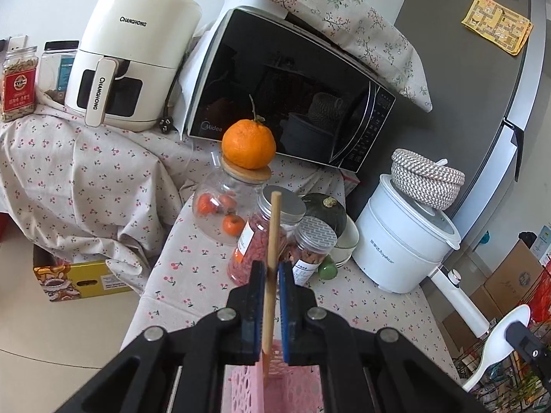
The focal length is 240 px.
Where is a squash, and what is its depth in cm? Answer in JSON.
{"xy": [322, 206], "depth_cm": 40.1}
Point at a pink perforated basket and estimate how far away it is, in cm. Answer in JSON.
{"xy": [292, 399], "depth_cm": 19.4}
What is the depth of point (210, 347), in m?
0.061
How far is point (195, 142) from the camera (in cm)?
43.9
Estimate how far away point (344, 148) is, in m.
0.528
